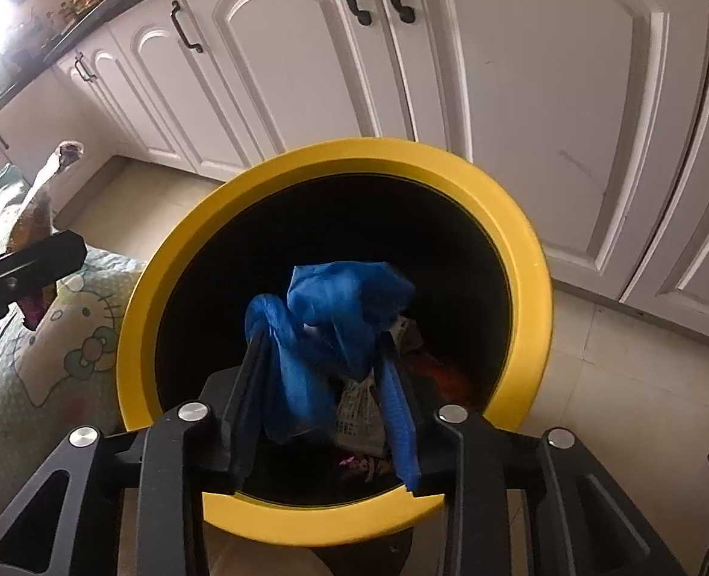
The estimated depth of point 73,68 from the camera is 0.918 m.
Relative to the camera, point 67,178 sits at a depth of 1.292 m.
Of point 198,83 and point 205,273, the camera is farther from point 198,83.
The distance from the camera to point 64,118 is 1.152 m.
